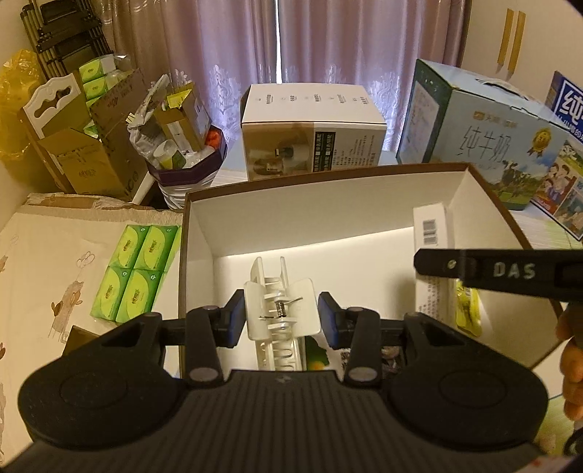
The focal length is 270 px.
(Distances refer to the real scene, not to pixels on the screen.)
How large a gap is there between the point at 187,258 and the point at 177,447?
0.195 meters

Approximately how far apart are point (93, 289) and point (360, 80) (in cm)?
135.7

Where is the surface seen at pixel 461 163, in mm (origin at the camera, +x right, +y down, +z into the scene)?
(221, -84, 277)

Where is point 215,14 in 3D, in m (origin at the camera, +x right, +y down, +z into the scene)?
(-0.318, -1.004, 0.935)

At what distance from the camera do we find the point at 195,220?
26.8 cm

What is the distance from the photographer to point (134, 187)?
0.906 m

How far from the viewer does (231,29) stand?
0.996m

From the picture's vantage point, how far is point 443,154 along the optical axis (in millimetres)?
315

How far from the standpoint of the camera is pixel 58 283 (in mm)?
620

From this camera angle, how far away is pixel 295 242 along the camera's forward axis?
34.1 centimetres

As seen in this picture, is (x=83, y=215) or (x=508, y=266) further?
(x=83, y=215)

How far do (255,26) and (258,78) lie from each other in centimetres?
27.3

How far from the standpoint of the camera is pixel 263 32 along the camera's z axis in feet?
3.194

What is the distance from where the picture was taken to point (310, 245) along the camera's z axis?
349 millimetres

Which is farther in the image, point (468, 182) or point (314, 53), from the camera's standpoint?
point (314, 53)

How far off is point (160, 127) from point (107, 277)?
56.5 cm

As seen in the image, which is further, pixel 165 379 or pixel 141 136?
pixel 141 136

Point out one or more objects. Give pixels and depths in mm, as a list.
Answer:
- white hair clip (279, 309): 135 mm
- blue milk case (485, 135): 277 mm
- white box (313, 131): 310 mm
- open box (364, 215): 322 mm
